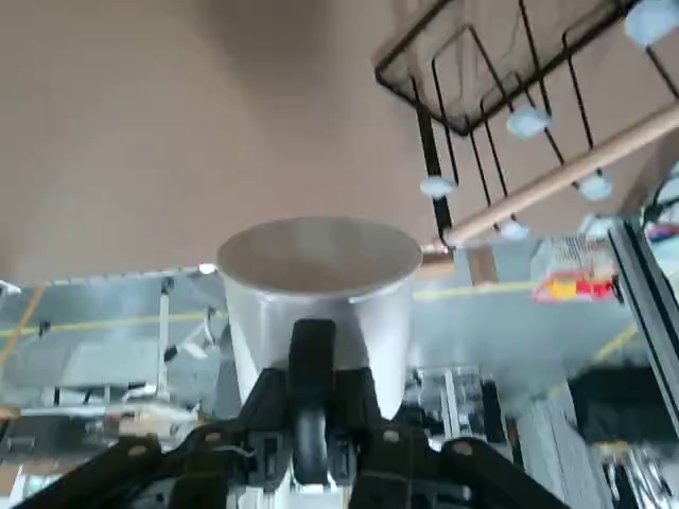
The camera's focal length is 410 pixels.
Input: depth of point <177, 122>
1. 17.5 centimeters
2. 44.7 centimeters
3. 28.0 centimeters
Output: 2
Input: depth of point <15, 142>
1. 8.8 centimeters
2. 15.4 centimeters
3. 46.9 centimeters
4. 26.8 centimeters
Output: 3
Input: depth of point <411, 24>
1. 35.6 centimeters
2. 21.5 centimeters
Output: 1
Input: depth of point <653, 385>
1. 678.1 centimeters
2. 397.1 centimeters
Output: 2
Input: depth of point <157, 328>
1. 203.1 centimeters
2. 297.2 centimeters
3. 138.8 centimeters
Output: 2
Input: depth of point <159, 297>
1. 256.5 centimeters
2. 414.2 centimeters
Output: 1
